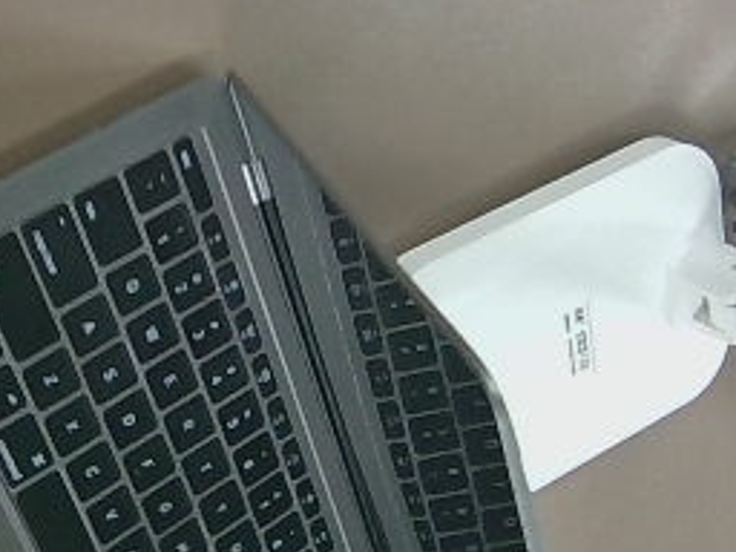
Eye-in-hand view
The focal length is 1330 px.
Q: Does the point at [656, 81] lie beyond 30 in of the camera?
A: no
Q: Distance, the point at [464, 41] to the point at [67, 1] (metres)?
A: 0.156 m
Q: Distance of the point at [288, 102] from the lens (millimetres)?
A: 450 mm
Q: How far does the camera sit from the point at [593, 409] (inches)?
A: 22.1 in
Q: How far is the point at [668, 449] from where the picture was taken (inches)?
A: 24.6 in
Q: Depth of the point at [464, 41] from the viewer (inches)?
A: 19.1 in
